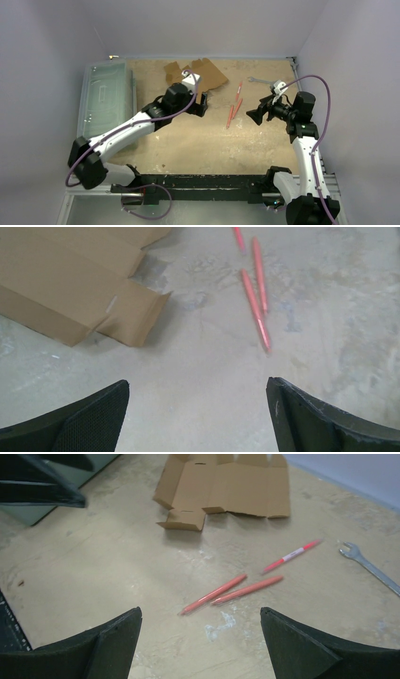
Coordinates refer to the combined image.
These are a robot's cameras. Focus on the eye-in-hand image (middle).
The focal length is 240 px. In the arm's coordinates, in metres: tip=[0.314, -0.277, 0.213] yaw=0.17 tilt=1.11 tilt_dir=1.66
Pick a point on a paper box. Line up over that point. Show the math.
Paper box: pixel (57, 278)
Going straight down, the gripper lands at: (183, 395)
Gap right in the image ≈ -0.185 m
Gap up in the image ≈ 0.159 m
Image right, in the arm's axes = (cos(yaw), sin(yaw)) = (cos(0.17), sin(0.17)) = (0.986, 0.169)
Image up, in the arm's axes = (-sin(yaw), cos(yaw)) = (-0.169, 0.986)
Move = gap right × image right + gap up × image up = -0.185 × (0.986, 0.169) + 0.159 × (-0.169, 0.986) = (-0.209, 0.126) m
Goal = tip + move = (0.314, -0.277) + (-0.209, 0.126) = (0.105, -0.151) m
Distance to move = √((-0.209)² + 0.126²) = 0.244 m
Lined up to begin with (within 0.02 m)? 0.244 ≥ 0.02, so no
